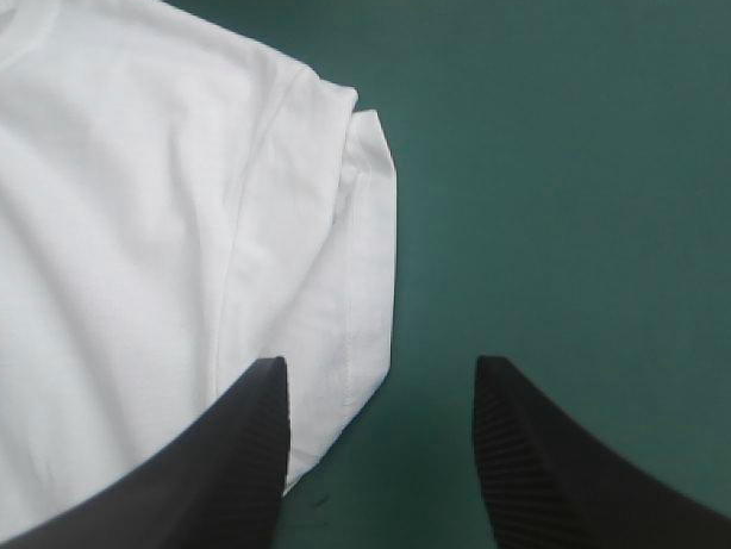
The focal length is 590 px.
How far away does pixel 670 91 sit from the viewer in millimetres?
328

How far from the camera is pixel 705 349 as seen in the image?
0.959 ft

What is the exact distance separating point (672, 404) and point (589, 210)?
104mm

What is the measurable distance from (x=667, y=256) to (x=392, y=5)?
0.702 ft

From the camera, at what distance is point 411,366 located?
0.981 ft

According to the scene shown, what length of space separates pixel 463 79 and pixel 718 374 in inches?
8.02

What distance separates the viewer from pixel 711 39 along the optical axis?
13.19 inches

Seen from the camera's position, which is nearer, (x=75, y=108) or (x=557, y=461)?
(x=557, y=461)

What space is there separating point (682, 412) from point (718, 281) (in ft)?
0.23

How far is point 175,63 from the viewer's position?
35.0cm

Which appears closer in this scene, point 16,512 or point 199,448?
point 199,448

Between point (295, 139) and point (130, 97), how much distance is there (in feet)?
0.34

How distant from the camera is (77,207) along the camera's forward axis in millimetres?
327

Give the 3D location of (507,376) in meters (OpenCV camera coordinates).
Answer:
(0.026, 0.019, 0.108)

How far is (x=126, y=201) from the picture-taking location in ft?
1.07

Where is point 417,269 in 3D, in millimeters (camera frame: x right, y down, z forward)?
(27, -3, 311)

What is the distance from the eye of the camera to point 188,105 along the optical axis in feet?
1.12

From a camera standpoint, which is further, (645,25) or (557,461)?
(645,25)

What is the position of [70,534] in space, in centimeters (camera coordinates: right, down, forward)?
(-3.1, 2.8, 6.5)

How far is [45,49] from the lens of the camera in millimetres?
359

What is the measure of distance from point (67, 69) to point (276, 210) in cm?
16.2
